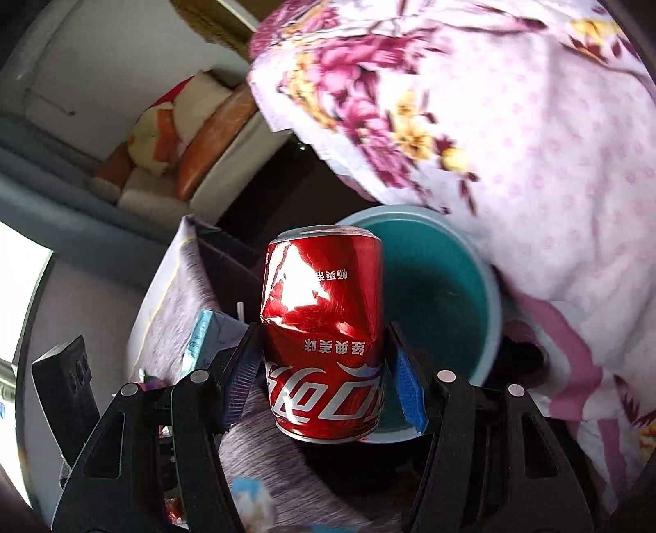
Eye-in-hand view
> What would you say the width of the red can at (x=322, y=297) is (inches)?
2 in
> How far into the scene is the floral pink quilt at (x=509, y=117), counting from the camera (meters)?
0.08 m
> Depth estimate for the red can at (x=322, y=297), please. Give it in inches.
4 in
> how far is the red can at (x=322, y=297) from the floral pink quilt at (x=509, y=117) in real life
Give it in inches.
5 in
